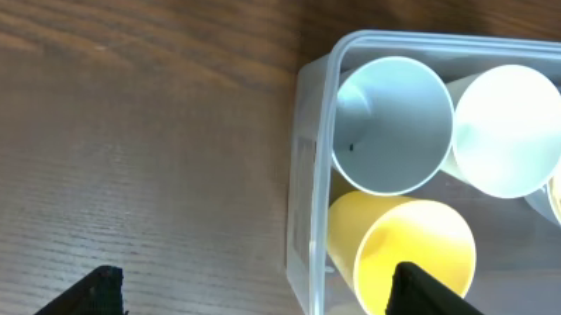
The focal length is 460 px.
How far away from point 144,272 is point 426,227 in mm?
193

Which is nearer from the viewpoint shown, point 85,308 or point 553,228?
point 85,308

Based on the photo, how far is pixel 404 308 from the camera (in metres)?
0.09

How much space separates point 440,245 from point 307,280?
86mm

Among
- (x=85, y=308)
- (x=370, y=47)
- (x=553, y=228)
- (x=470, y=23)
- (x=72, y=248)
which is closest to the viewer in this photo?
(x=85, y=308)

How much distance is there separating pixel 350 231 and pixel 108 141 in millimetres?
169

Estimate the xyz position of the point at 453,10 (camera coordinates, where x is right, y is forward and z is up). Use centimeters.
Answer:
(13.4, 35.8, 11.5)

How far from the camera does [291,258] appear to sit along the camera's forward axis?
0.34m

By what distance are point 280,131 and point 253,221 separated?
0.07m

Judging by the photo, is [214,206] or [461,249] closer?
[461,249]

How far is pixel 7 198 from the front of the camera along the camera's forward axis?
292 mm

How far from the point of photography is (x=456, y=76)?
304 mm

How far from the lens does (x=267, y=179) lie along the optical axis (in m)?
0.34

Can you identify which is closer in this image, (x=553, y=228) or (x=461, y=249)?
(x=461, y=249)

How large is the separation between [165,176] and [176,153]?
0.058 ft

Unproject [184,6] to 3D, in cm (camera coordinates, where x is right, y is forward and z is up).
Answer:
(-6.7, 30.5, 10.5)

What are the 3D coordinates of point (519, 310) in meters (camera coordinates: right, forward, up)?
(0.185, 0.377, -0.118)

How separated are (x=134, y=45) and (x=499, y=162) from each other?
0.24 metres

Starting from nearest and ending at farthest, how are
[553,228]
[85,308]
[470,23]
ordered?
1. [85,308]
2. [470,23]
3. [553,228]

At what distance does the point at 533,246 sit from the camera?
40.5cm

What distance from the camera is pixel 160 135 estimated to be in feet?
1.03

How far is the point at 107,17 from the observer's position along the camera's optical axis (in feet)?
0.96

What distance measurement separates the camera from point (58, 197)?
0.30 metres
